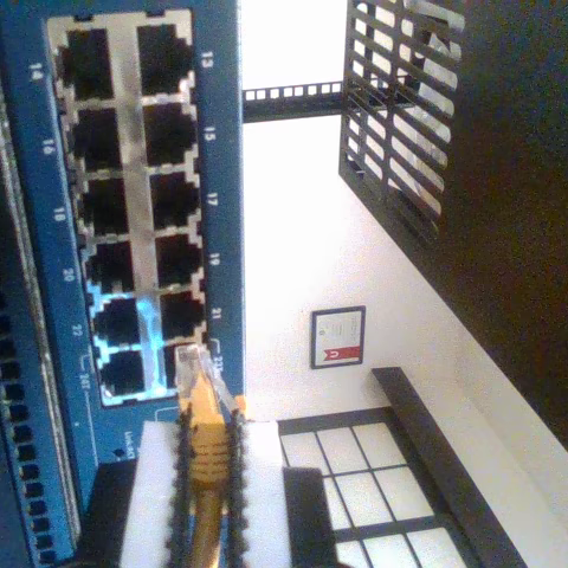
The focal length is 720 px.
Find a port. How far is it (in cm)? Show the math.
Location: (165, 52)
Endpoints: (163, 26), (169, 93)
Apparent size = √((169 - 163)² + (93 - 26)²) = 67 px
Real size ≈ 1.2 cm
Distance = focal length × real size / apparent size = 720 × 1.2 / 67 = 12.9 cm
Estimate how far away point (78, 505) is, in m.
0.18
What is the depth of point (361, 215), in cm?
423.0
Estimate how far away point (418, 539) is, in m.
3.95
